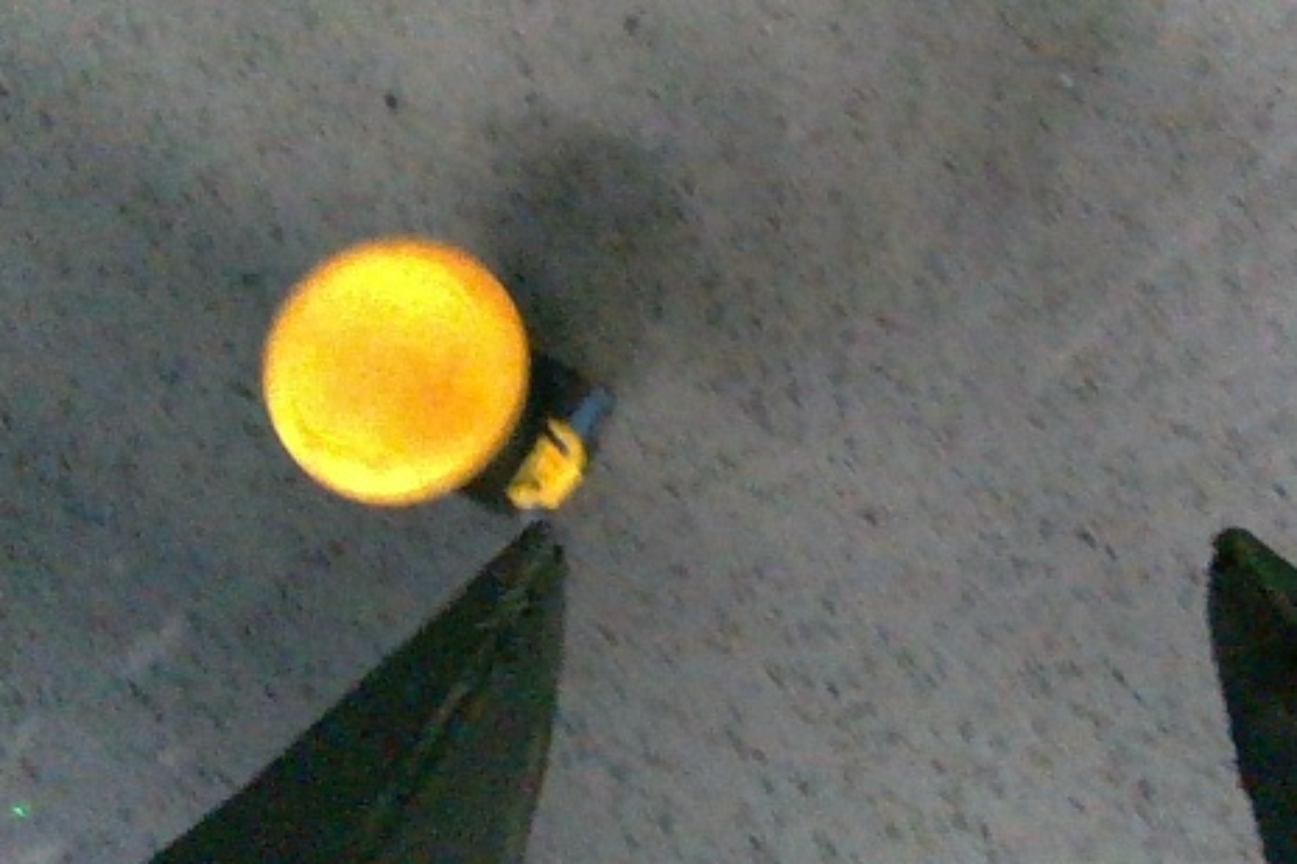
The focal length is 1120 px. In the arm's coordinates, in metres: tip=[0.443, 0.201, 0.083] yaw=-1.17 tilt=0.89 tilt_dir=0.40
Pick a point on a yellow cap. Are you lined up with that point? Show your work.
Yellow cap: at (395, 359)
Spot straight below the gripper: (832, 651)
Offset right in the picture ≈ -0.064 m
Offset up in the picture ≈ 0.034 m
Picture right, in the arm's axes = (cos(yaw), sin(yaw)) = (cos(-1.17), sin(-1.17)) = (0.390, -0.921)
Picture up, in the arm's axes = (-sin(yaw), cos(yaw)) = (0.921, 0.390)
Move = offset right × picture right + offset up × picture up = -0.064 × (0.390, -0.921) + 0.034 × (0.921, 0.390) = (0.006, 0.072) m
Target = tip + move = (0.443, 0.201) + (0.006, 0.072) = (0.449, 0.273) m
Distance to move = √(0.006² + 0.072²) = 0.072 m
Lined up (within 0.02 m)? 0.072 ≥ 0.02, so no
